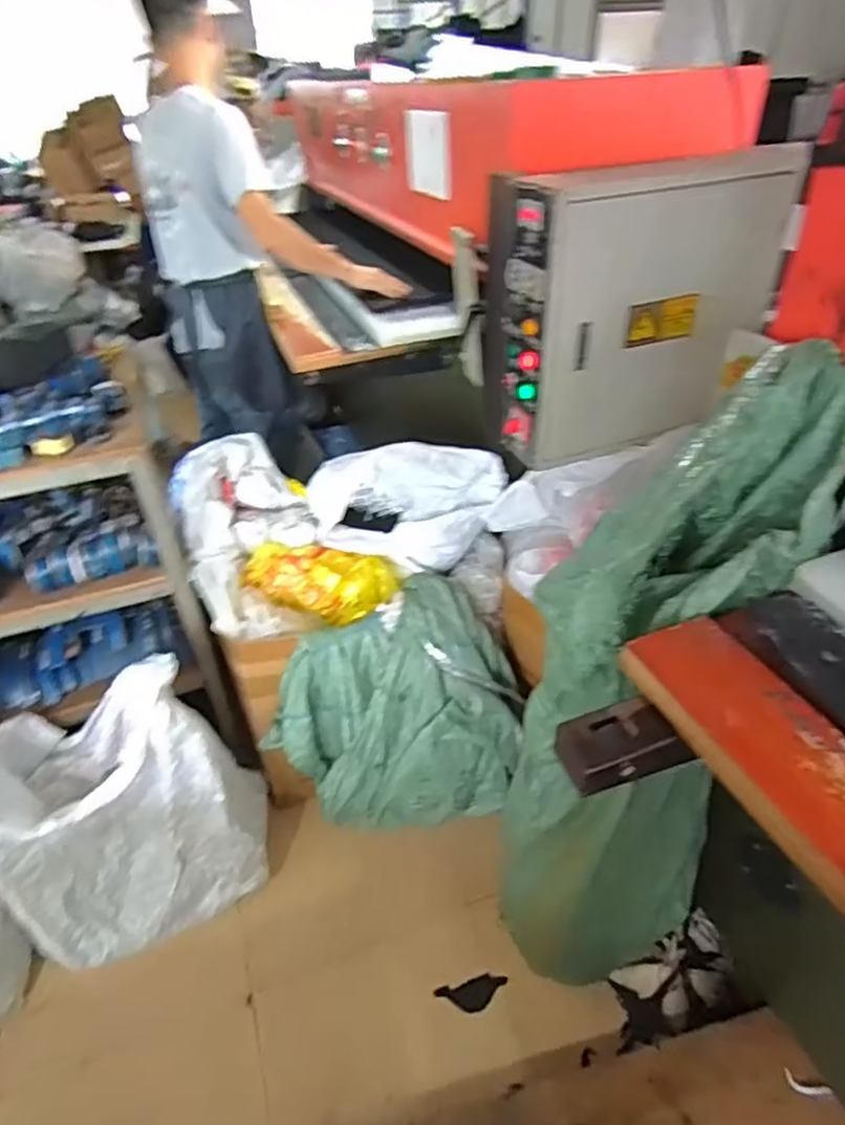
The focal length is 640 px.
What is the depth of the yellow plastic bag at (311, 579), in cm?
144.3
